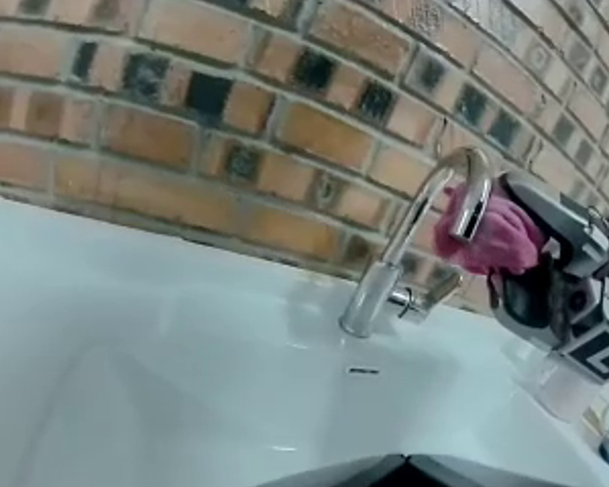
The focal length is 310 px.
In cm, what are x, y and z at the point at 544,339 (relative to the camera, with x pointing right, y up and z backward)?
(18.7, -7.2, -18.4)

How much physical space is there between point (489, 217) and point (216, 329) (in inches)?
11.92

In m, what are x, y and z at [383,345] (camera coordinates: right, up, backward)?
(0.103, -0.137, -0.388)

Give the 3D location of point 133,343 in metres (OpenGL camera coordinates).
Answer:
(-0.185, -0.098, -0.313)

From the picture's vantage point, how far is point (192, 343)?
33.1cm

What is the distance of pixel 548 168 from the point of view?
15.70 inches

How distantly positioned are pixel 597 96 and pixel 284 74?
499 millimetres

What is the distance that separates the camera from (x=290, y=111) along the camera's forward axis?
351 millimetres

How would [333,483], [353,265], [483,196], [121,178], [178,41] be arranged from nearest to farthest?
[333,483]
[483,196]
[178,41]
[121,178]
[353,265]

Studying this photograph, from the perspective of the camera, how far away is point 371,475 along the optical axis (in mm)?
73

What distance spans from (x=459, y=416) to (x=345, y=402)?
186 mm

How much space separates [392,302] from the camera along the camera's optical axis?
36.8 cm

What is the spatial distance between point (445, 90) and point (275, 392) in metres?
0.422

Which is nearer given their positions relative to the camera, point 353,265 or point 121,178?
point 121,178

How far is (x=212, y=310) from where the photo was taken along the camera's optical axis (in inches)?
14.29

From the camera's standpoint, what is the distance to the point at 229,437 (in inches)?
11.74

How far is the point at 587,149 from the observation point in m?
0.389

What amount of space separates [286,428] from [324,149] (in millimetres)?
329

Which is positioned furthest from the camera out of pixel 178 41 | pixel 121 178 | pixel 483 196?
pixel 121 178

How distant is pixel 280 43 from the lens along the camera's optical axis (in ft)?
1.058

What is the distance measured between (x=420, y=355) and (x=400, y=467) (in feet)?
1.169

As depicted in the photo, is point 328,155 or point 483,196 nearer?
point 483,196
